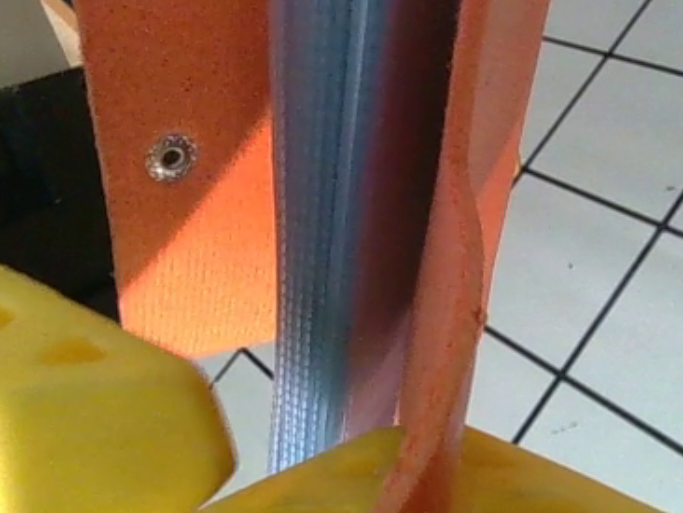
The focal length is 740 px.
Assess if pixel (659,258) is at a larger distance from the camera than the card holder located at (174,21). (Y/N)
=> Y
